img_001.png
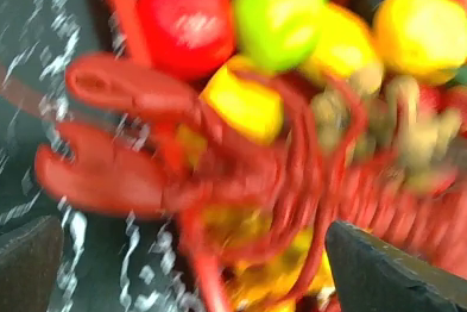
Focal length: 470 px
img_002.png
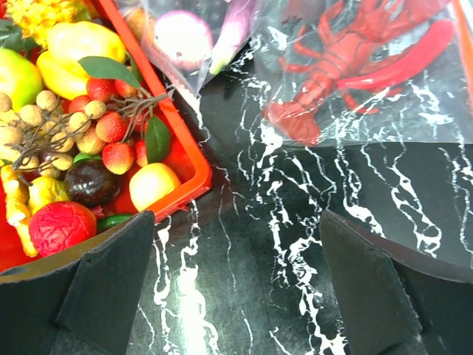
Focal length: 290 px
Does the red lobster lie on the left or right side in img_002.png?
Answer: right
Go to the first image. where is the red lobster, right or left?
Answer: right
